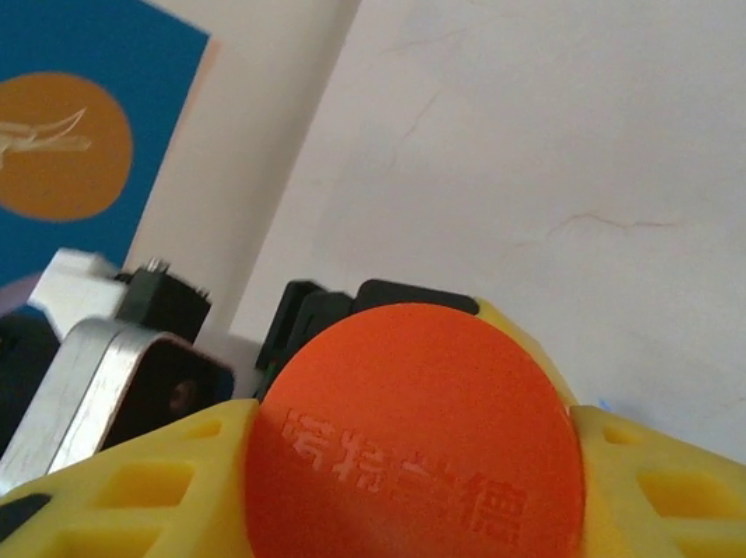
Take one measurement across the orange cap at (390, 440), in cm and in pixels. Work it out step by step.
Actual size: about 4.5 cm
Opposite edges: (249, 440), (577, 440)
Size in the image = 577 - 249 = 328 px
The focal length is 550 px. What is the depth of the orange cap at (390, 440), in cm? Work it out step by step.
Distance = focal length * actual size / size in the image = 550 * 4.5 / 328 = 7.5 cm
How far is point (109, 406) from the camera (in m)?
0.116
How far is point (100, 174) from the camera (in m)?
0.624
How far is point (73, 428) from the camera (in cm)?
11.5
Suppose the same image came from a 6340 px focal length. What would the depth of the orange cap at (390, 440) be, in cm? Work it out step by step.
Distance = focal length * actual size / size in the image = 6340 * 4.5 / 328 = 87.0 cm
